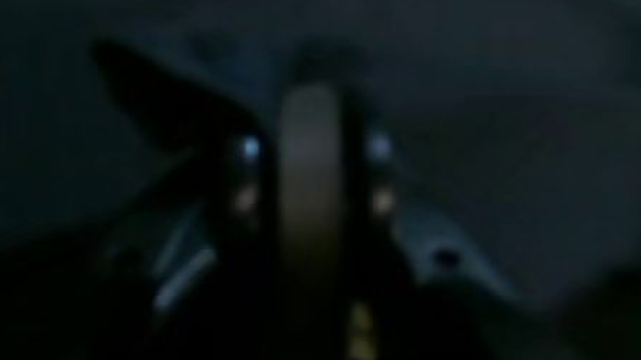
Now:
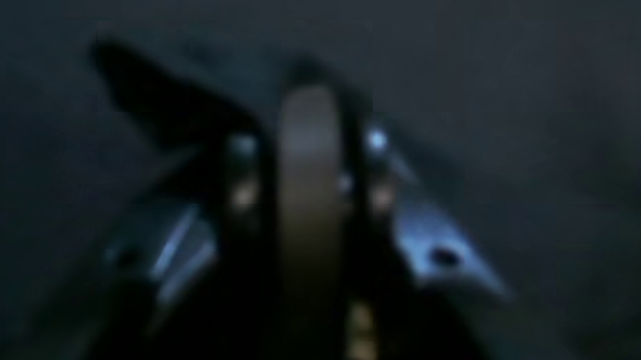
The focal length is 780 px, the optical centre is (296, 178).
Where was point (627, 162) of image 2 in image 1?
out of view
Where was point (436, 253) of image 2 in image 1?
on the gripper
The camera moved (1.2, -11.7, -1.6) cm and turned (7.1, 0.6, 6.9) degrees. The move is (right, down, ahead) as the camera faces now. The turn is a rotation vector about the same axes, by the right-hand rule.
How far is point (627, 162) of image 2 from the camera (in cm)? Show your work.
Same point in image 1: out of view, so can't triangulate
Depth ~ 40.7 cm
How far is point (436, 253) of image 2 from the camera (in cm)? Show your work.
Same point in image 1: it moves with the camera, so can't triangulate
Depth ~ 8.5 cm
